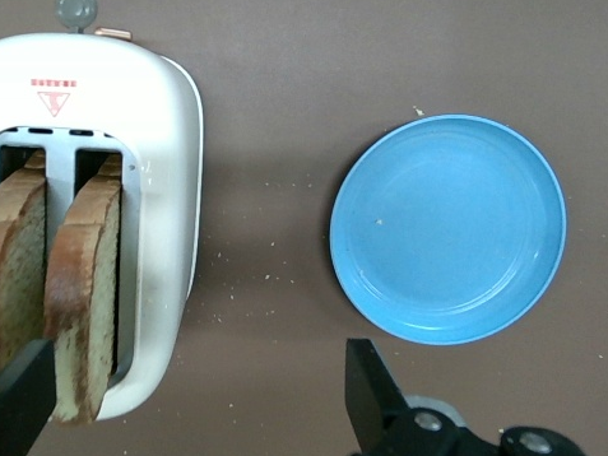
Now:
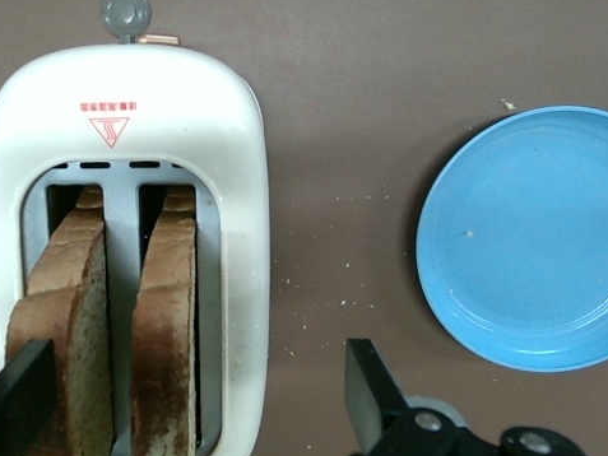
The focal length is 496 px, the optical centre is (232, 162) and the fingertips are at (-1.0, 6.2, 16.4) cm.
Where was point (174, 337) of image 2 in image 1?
[82, 257]
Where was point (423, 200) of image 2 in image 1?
[338, 189]
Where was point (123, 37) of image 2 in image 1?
[72, 28]
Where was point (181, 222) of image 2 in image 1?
[109, 182]
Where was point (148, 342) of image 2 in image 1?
[61, 259]
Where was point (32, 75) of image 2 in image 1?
out of view
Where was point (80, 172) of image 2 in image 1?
[28, 136]
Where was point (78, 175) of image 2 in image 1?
[26, 138]
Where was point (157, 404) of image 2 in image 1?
[64, 305]
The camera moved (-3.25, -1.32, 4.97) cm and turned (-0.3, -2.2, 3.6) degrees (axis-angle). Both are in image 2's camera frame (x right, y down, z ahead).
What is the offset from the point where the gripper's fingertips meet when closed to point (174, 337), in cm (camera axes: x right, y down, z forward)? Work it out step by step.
Same point in image 1: (82, 257)
Lens distortion: small
With the camera's turn undone = (82, 257) rotated by (0.3, 2.2, -3.6) degrees = (109, 262)
Parallax in y = 262 - 337 = -75 px
Pixels from centre = 262 - 162 = 100 px
Depth = (focal length * move down - pixels from centre * move ahead) / parallax = (496 * (-1.32) - 100 * 4.97) / (-75) = (-654.72 - 497) / (-75) = -1151.72 / (-75) = 15.4 cm
Right of the camera = (x - centre x) * depth / focal length = (174 - 232) * 15.4 / 496 = -1.8 cm
Down from the camera = (y - centre y) * depth / focal length = (337 - 162) * 15.4 / 496 = 5.4 cm
From the fingertips = (right, down, depth) - fingertips = (-1.8, 5.4, 15.4) - (-1.0, 6.2, 16.4) = (-0.8, -0.8, -1.0) cm
Between the fingers? yes
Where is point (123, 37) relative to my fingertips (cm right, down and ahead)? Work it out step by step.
Same point in image 1: (72, 28)
Lens distortion: small
With the camera's turn undone = (72, 28) rotated by (0.3, 2.2, -3.6) degrees = (85, 36)
Parallax in x = 85 - 123 = -38 px
Pixels from centre = 85 - 232 = -147 px
Depth = (focal length * move right - pixels from centre * move ahead) / parallax = (496 * (-3.25) - (-147) * 4.97) / (-38) = (-1612 - (-730.59)) / (-38) = -881.41 / (-38) = 23.2 cm
Right of the camera = (x - centre x) * depth / focal length = (123 - 232) * 23.2 / 496 = -5.1 cm
Down from the camera = (y - centre y) * depth / focal length = (37 - 162) * 23.2 / 496 = -5.8 cm
From the fingertips = (right, down, depth) - fingertips = (-5.1, -5.8, 23.2) - (-1.0, 6.2, 16.4) = (-4.1, -12.0, 6.8) cm
Between the fingers? no
